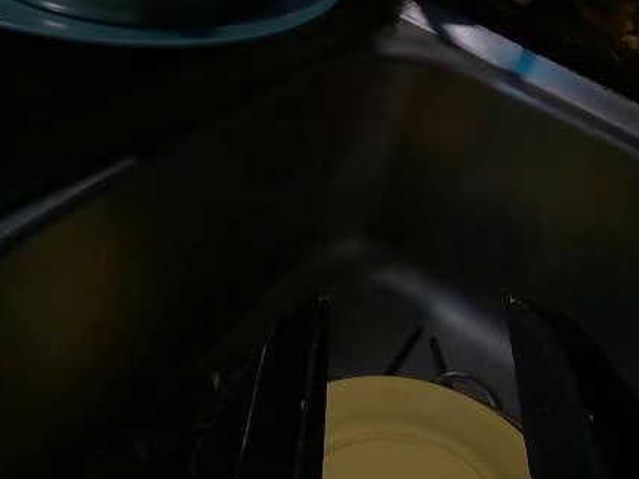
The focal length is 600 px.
range to the spot at 337,277: 44.1 centimetres
range to the spot at 49,182: 22.0 centimetres
range to the spot at 602,178: 34.9 centimetres
range to the spot at 395,141: 38.3 centimetres
range to the spot at 447,419: 33.4 centimetres
range to the spot at 434,391: 34.6 centimetres
the spot at 434,391 → the spot at 395,141 length: 15.8 centimetres
viewer distance to the spot at 508,223: 39.7 centimetres
